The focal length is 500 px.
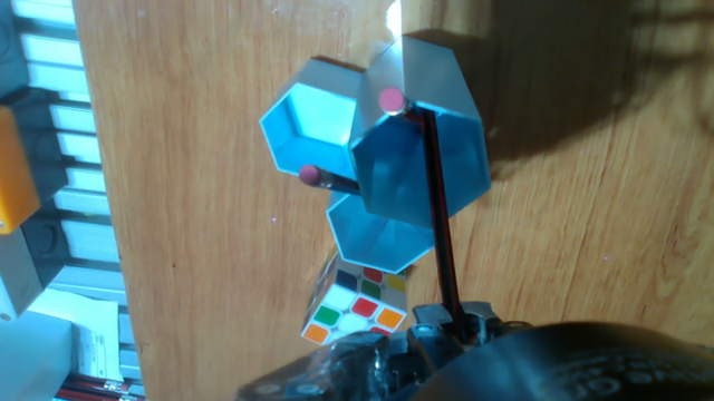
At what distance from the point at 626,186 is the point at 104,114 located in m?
0.35

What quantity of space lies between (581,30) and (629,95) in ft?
0.17

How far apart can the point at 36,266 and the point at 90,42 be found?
16.5cm

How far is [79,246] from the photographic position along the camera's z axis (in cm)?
39.4

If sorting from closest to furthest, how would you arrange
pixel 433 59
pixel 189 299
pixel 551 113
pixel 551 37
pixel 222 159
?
pixel 433 59
pixel 551 37
pixel 551 113
pixel 222 159
pixel 189 299

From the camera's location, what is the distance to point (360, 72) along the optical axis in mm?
311

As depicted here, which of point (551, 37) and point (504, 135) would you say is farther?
point (504, 135)

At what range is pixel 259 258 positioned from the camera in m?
0.39

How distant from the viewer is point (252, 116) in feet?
1.08

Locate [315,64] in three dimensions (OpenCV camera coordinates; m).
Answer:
(-0.029, -0.082, 0.297)

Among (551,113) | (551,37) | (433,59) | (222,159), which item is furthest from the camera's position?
(222,159)

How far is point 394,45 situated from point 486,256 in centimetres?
17.2

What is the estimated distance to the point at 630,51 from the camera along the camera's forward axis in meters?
0.30

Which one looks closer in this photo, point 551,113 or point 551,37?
point 551,37

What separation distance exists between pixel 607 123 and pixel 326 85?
0.18m

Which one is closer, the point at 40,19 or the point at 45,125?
the point at 40,19

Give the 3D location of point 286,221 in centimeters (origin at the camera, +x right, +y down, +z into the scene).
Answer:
(-5.7, 1.3, 36.9)

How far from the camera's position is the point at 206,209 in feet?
1.21

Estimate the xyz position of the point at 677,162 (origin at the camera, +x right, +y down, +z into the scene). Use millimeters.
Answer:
(203, -27, 329)

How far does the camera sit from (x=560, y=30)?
0.29 meters

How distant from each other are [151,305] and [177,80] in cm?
19.8

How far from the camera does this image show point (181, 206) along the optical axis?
36.8 centimetres

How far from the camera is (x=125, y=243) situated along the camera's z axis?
387 mm
